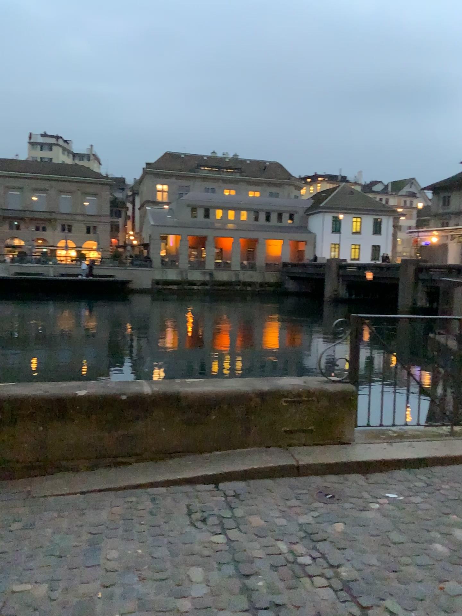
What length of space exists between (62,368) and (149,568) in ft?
6.13

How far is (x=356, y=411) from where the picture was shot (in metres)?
4.26

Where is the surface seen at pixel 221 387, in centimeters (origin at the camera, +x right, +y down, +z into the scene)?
(-7, 68, 402)

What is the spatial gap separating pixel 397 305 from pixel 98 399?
255 centimetres

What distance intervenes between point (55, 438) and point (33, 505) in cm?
60

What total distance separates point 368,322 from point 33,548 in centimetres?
299

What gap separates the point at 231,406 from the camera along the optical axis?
12.9 ft

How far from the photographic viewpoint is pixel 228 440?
3916 millimetres

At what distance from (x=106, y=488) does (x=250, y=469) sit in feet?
3.35

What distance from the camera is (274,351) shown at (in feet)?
13.9

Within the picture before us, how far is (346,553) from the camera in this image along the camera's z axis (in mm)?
2584

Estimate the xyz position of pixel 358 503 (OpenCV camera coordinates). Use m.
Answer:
(0.81, 1.26, 3.19)

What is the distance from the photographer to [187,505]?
3141mm

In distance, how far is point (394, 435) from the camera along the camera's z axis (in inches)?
167

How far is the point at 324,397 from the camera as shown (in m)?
4.15

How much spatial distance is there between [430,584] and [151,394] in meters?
2.23

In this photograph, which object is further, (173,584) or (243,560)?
(243,560)

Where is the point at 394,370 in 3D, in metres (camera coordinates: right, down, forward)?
(1.40, 0.59, 4.34)

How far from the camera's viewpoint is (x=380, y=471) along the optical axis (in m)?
3.73
